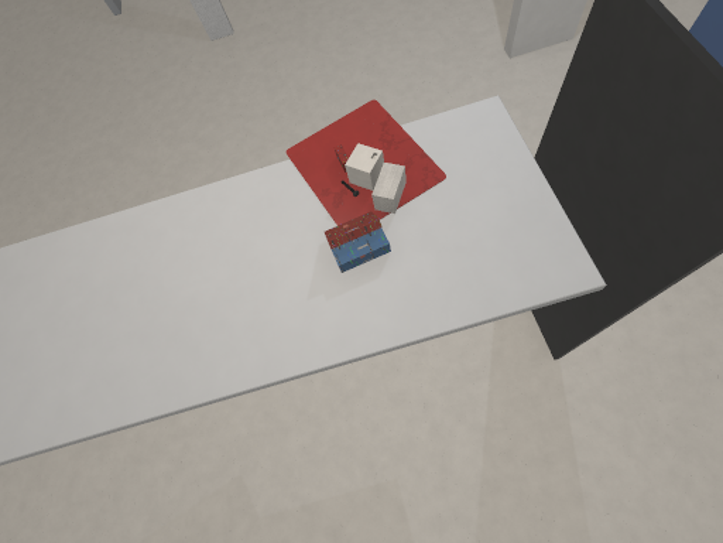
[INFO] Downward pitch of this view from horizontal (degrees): 65 deg
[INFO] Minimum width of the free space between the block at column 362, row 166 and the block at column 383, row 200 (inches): 0.5 inches
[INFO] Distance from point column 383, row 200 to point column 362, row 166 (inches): 3.6 inches
